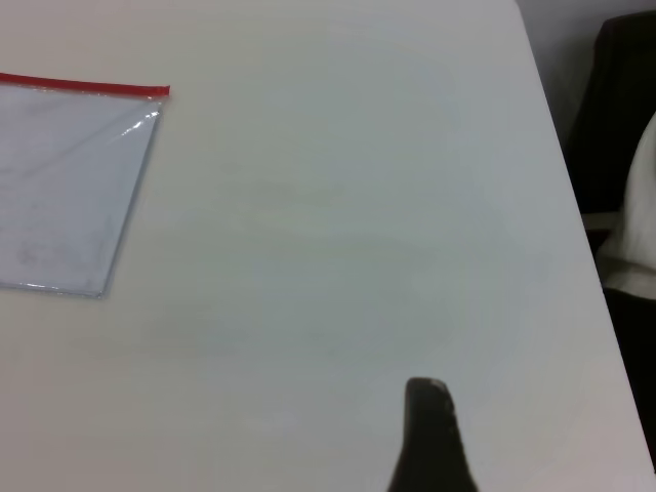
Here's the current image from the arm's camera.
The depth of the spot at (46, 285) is 515 millimeters.
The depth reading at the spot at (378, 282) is 535 millimeters.
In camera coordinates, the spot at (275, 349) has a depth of 498 millimeters.
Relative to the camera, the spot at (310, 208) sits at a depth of 572 millimeters.
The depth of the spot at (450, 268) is 547 millimeters.
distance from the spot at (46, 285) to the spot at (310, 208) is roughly 232 millimeters
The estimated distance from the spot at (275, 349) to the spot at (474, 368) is 159 millimeters.
